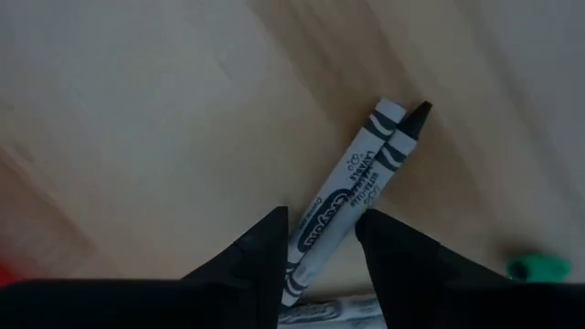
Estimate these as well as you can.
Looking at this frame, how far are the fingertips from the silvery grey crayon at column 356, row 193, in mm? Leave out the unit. 17
